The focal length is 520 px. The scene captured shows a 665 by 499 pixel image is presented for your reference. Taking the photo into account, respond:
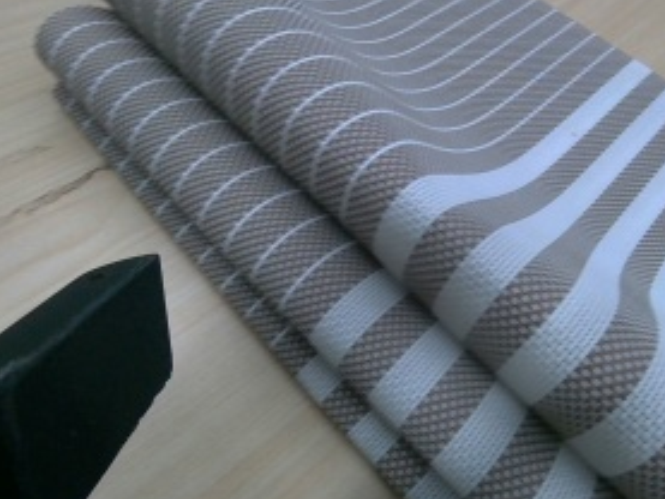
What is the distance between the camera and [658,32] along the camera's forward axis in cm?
27.8

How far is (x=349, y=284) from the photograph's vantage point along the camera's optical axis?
0.15 m

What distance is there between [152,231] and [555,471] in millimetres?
149

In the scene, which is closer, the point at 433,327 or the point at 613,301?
the point at 613,301

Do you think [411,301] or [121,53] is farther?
[121,53]

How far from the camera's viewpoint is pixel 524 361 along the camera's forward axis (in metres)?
0.12

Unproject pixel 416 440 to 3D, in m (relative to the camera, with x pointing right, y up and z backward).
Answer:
(0.022, -0.050, -0.137)

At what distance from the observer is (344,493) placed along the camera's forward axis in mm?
149

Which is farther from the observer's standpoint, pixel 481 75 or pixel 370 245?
pixel 481 75

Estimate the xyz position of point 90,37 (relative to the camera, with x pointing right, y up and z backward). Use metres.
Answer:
(-0.088, 0.078, -0.196)

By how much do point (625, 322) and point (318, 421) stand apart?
0.09 metres

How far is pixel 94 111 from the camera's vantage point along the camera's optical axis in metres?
0.19

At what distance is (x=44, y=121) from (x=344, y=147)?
0.14 meters

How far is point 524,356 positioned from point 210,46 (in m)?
0.13

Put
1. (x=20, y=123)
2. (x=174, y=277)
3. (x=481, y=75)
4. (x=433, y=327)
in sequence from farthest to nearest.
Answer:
1. (x=481, y=75)
2. (x=20, y=123)
3. (x=174, y=277)
4. (x=433, y=327)

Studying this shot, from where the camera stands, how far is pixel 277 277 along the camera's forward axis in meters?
0.15

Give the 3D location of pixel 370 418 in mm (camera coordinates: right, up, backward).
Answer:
(11, -48, -149)

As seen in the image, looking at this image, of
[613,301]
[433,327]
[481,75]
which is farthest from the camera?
[481,75]

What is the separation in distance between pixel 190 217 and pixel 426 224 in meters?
0.08

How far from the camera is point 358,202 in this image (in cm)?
14.1

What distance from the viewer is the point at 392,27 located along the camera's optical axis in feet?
0.86

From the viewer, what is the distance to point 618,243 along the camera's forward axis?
199 millimetres

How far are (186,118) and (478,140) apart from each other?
122 millimetres
